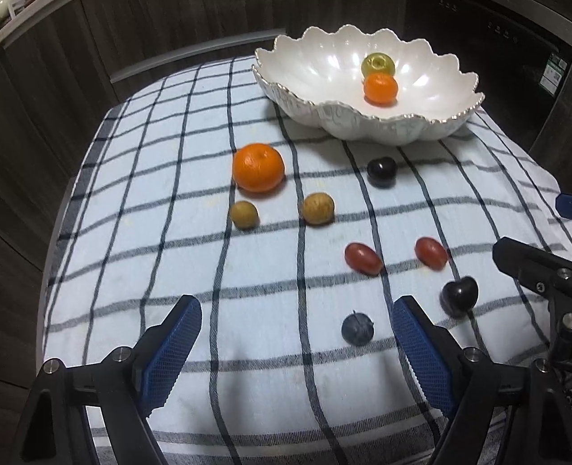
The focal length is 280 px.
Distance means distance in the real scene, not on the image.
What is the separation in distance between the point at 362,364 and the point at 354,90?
0.333 meters

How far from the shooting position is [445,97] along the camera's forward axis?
0.288 meters

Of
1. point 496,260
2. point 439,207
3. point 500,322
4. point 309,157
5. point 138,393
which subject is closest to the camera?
point 138,393

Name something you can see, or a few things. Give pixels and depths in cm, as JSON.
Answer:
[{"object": "checked cloth", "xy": [175, 206], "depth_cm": 24.7}, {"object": "dark plum", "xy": [381, 172], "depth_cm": 23.2}, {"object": "blueberry", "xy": [358, 327], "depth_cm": 16.4}]

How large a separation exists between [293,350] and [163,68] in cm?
88.1

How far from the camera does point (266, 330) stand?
179mm

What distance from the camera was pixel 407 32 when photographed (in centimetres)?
67.6

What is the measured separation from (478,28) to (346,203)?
2.093 feet

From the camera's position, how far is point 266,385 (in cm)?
15.7

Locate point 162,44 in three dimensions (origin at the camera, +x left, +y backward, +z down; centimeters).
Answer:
(37.9, -62.6, -56.1)

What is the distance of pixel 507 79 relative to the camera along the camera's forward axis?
39.6 centimetres

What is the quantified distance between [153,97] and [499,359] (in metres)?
0.544

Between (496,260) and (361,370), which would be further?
(361,370)

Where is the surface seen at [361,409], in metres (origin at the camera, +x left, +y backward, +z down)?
(-0.046, -0.143, 0.112)

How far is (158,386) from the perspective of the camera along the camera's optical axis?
6.9 cm

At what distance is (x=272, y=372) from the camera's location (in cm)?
16.2

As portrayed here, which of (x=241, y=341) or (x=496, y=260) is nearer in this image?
(x=496, y=260)

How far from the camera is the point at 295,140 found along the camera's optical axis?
0.948ft
